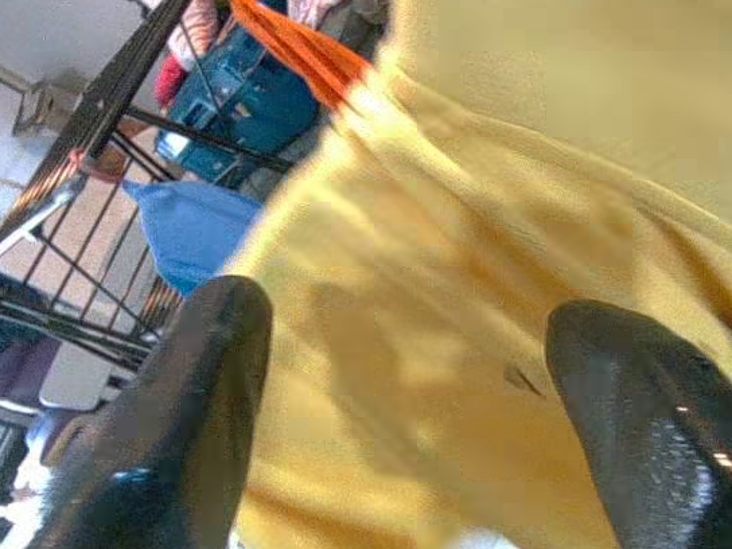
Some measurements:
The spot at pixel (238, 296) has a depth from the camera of 91 millimetres.
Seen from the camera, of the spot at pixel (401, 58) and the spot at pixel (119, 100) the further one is the spot at pixel (119, 100).
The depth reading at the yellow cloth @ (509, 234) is 115 millimetres.
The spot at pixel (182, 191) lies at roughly 848 millimetres from the camera.
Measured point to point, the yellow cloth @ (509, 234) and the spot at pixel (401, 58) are 42 millimetres apart.
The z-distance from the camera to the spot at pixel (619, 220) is 116 millimetres.
